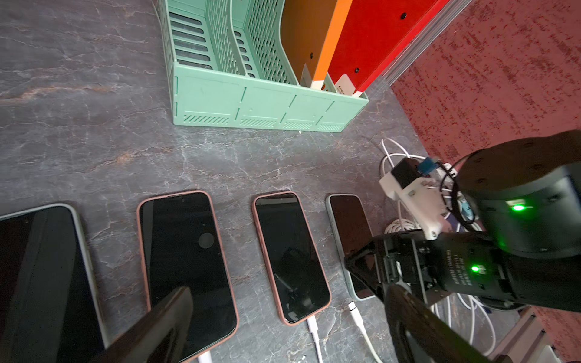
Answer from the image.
the point at (258, 40) depth (from camera): 39.4 centimeters
camera depth of the point at (83, 121): 23.3 centimeters
the point at (466, 72) depth from viewpoint: 58.3 centimeters
depth at the point at (243, 125): 32.9 centimeters
further back: the point at (266, 61) or the point at (426, 281): the point at (266, 61)
the point at (437, 154) z-depth: 65.3 centimeters
true distance the point at (266, 61) to the point at (426, 281): 38.7 centimeters
the point at (258, 40) / the point at (437, 154) distance: 62.0 centimeters
